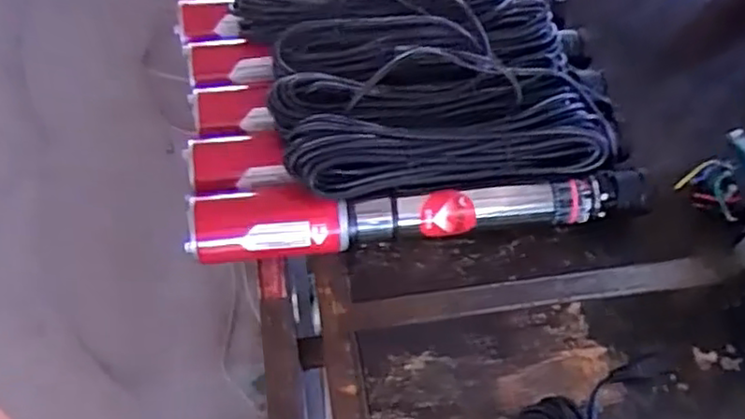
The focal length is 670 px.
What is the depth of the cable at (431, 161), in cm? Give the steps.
Endpoints: (284, 157), (618, 152)
Real size ≈ 36.7 cm
Size in pixels = √((618 − 284)² + (157 − 152)²) = 334 px
Depth = focal length × real size ÷ size in pixels = 670 × 36.7 ÷ 334 = 73.6 cm
